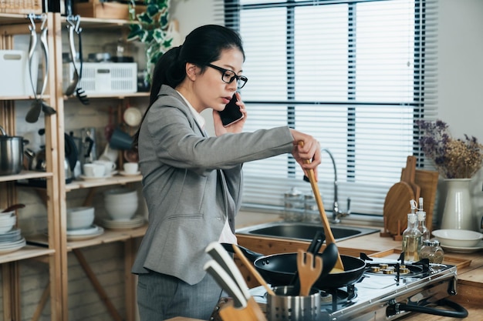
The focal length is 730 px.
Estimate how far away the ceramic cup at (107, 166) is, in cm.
432.8
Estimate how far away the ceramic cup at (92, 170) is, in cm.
417.2
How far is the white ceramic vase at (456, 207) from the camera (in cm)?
341.4
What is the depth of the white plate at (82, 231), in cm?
415.6
